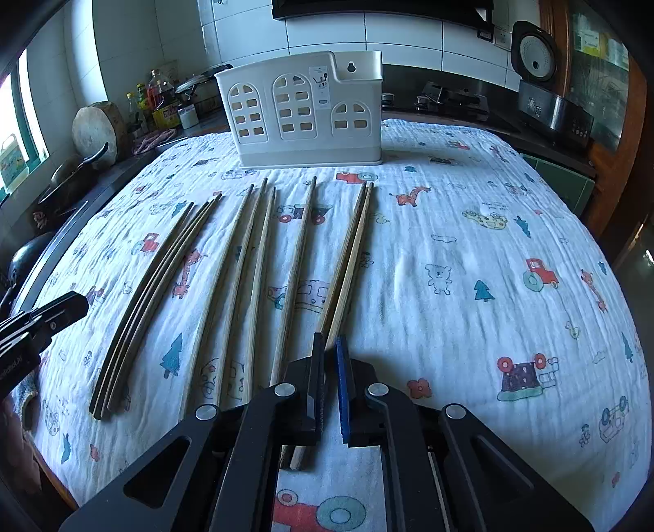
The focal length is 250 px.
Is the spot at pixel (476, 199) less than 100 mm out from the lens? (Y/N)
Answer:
N
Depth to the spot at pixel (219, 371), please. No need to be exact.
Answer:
13 cm
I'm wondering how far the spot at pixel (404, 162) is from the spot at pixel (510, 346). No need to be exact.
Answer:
25 cm
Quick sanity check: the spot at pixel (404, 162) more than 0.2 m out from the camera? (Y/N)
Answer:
Y
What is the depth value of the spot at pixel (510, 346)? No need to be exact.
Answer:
12 cm
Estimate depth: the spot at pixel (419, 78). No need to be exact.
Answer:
77 cm
